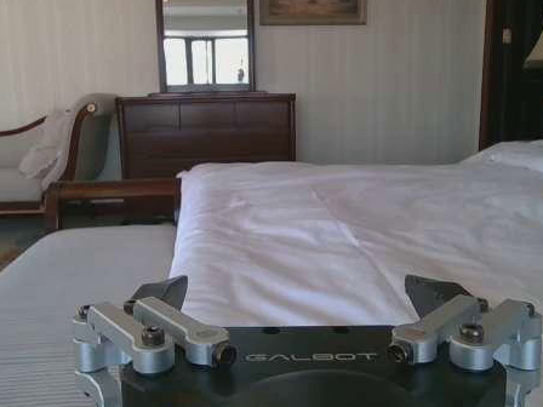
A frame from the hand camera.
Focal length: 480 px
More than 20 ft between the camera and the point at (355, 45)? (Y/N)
N
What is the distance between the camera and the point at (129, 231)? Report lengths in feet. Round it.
5 ft
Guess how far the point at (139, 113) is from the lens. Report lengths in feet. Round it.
10 ft
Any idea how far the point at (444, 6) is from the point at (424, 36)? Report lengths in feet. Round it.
1 ft
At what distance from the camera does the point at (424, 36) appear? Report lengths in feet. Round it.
12 ft
